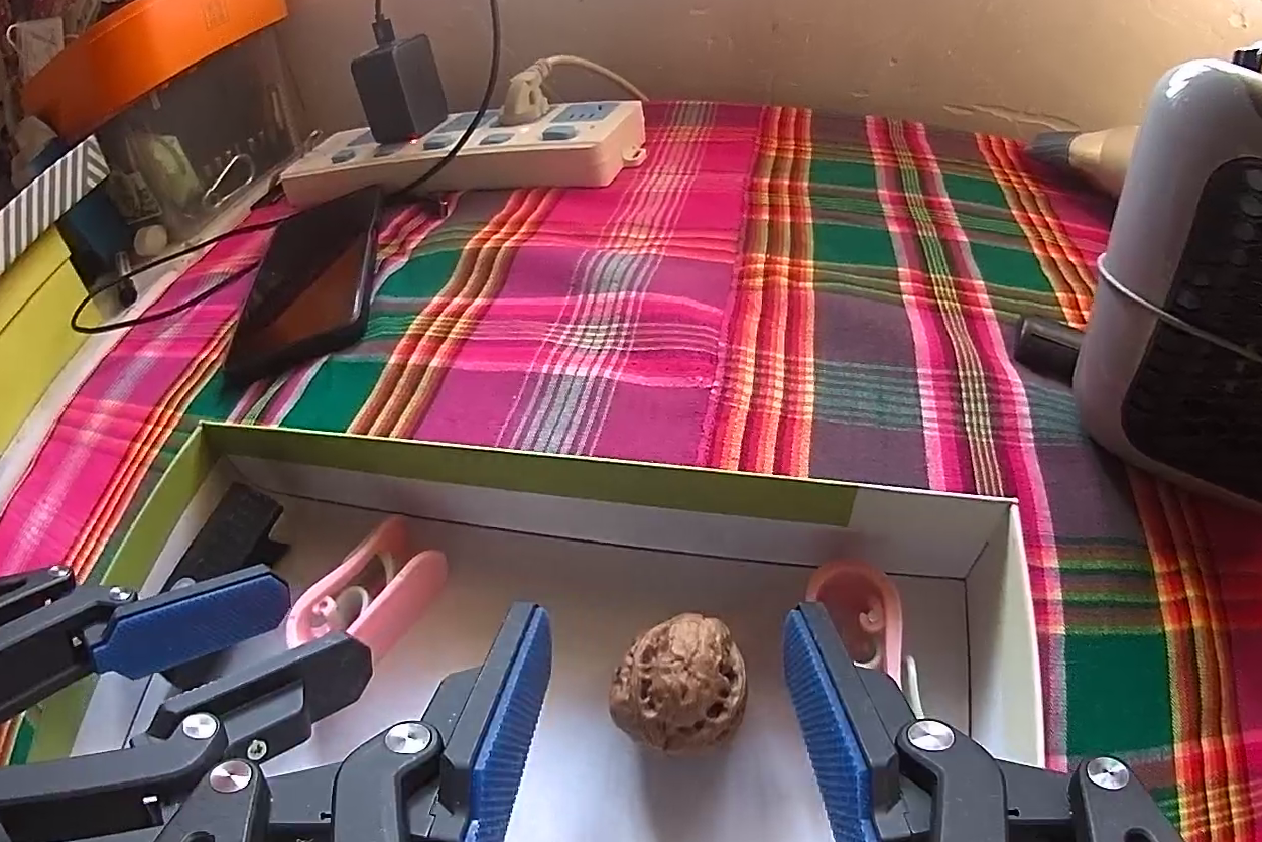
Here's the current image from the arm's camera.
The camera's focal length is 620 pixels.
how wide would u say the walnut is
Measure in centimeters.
2.8
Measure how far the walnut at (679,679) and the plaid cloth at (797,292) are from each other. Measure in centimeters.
16.6
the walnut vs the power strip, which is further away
power strip
